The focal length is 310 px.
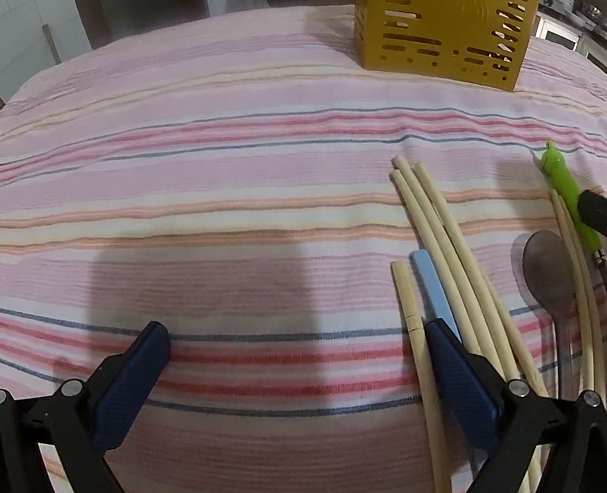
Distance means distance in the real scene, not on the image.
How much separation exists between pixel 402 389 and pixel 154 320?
0.10 meters

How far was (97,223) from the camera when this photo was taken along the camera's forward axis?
0.452 ft

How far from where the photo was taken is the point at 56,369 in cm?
9.7

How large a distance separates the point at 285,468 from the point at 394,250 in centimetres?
9.6

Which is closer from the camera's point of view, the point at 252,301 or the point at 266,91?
the point at 252,301

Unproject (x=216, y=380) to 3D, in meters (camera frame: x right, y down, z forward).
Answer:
(-0.031, 0.049, 0.101)

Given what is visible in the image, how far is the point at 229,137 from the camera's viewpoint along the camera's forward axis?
0.17m

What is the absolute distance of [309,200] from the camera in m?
0.14

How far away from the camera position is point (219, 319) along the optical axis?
0.371 feet

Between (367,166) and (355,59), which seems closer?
(367,166)

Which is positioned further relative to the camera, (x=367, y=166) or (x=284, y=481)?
(x=367, y=166)

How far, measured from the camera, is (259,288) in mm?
120

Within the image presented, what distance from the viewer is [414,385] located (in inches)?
3.84

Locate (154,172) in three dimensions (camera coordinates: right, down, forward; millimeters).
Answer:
(-83, -41, 155)

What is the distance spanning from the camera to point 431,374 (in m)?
0.10

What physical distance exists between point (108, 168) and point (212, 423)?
0.16 metres

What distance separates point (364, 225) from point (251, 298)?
5.8 centimetres
